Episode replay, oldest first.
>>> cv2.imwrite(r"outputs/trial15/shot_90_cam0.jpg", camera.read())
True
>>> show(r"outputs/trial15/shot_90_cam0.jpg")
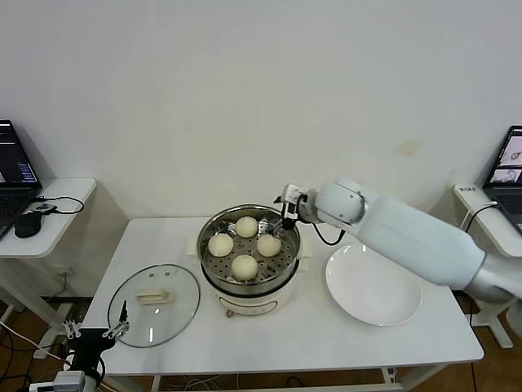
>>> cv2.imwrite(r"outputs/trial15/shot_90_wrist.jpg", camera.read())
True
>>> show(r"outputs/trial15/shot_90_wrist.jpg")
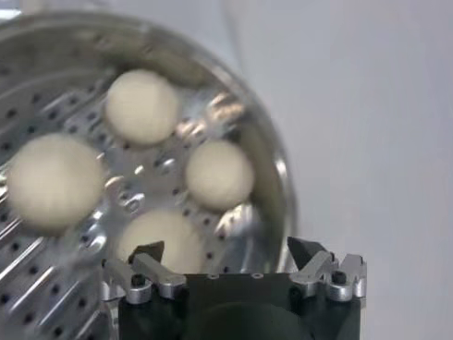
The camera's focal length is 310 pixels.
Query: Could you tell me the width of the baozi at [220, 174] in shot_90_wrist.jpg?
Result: 0.066 metres.
